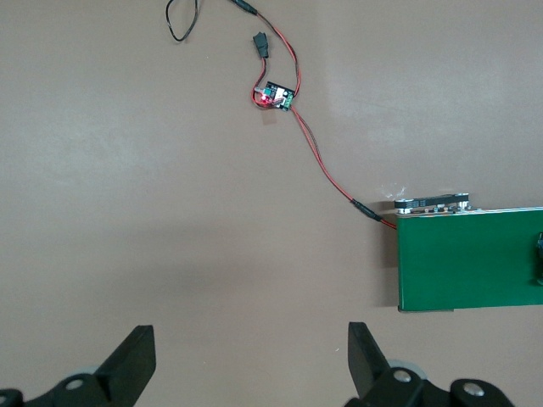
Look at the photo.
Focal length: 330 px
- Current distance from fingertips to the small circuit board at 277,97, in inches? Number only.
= 17.6
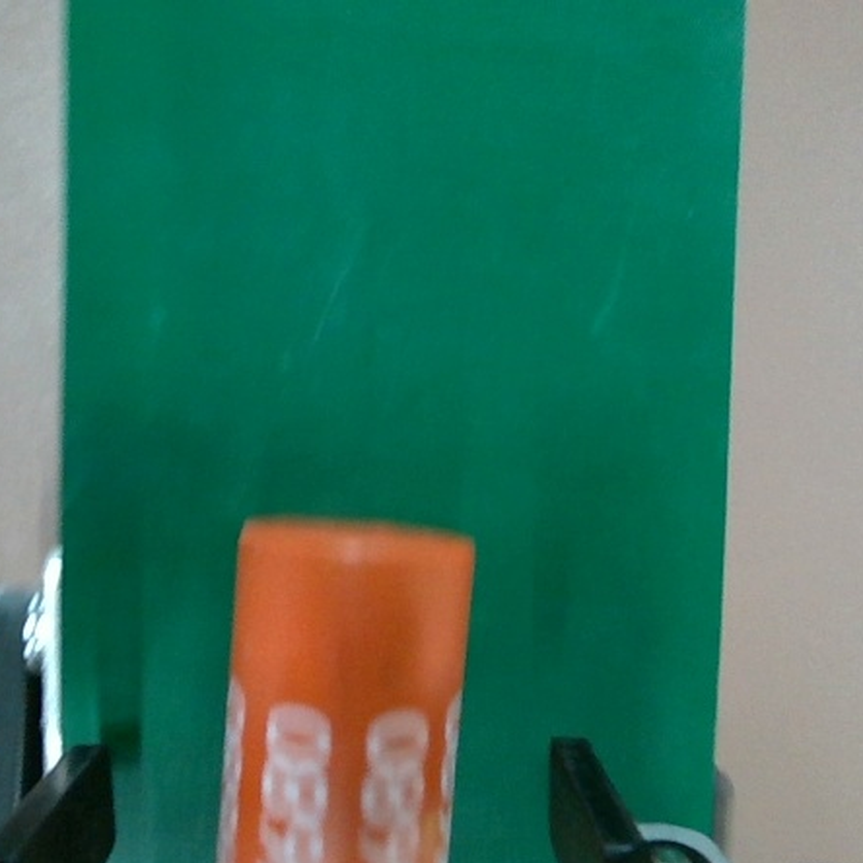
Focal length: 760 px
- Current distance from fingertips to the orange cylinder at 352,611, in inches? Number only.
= 2.2
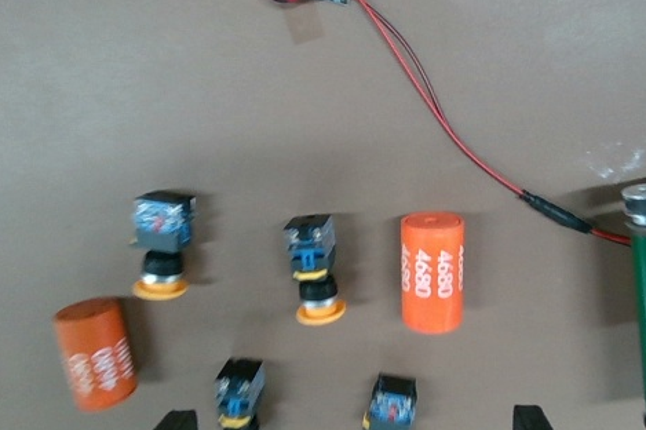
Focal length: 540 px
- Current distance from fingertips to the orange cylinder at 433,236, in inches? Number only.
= 8.4
